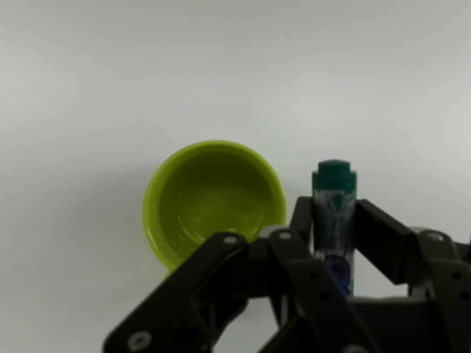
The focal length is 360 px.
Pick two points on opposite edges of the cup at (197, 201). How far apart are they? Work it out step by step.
Actual size ≈ 8.3 cm
Endpoints: (143, 224), (274, 170)
Size in pixels = sqrt((274 - 143)^2 + (224 - 170)^2) = 142 px
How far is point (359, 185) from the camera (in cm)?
32.4
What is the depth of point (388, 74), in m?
0.330
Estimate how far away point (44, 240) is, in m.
0.293
